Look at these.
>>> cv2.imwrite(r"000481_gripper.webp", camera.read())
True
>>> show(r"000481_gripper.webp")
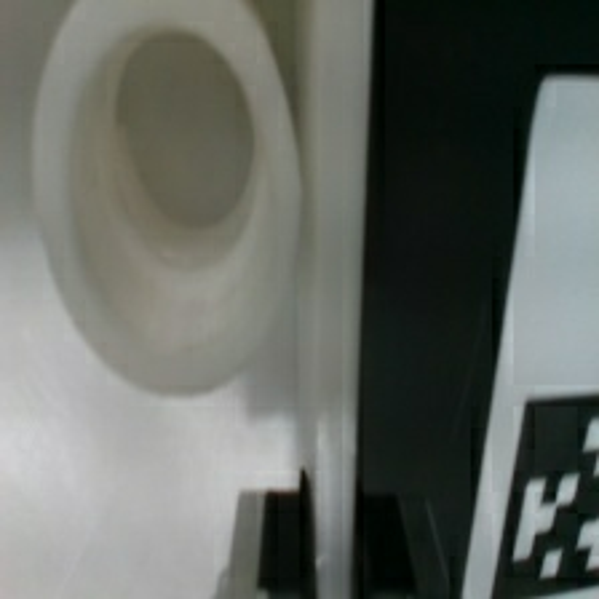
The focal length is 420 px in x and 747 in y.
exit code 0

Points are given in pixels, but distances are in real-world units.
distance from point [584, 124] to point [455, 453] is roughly 5.8 centimetres
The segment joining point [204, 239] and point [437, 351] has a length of 6.5 centimetres.
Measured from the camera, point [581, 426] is 12.8 centimetres away.
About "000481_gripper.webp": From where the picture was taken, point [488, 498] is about 12.9 centimetres away.
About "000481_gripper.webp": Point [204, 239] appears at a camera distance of 7.9 centimetres.
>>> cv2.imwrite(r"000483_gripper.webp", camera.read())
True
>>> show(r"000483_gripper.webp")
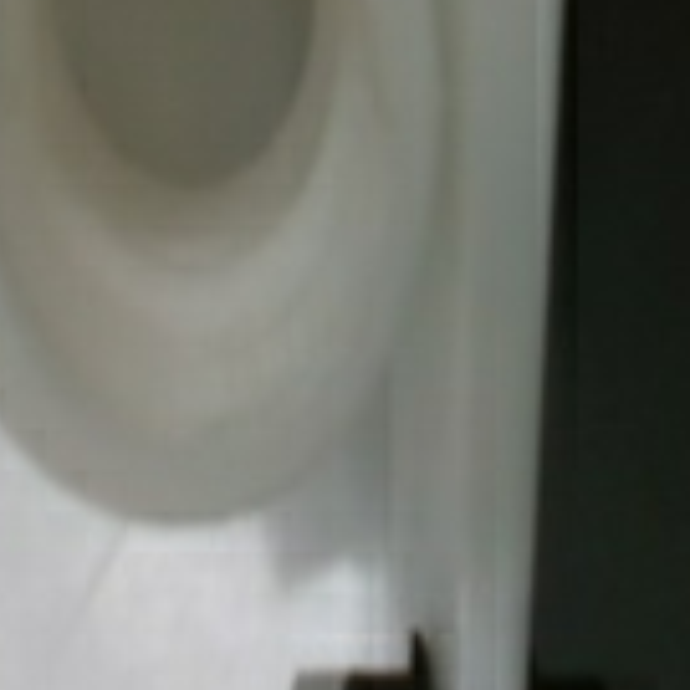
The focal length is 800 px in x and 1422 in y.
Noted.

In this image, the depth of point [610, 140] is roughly 9.1 centimetres.
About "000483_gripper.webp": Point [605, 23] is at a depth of 8.3 centimetres.
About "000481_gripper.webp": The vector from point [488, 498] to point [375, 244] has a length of 6.3 centimetres.
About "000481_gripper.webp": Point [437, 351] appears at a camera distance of 11.2 centimetres.
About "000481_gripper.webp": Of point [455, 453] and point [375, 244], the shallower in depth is point [375, 244].
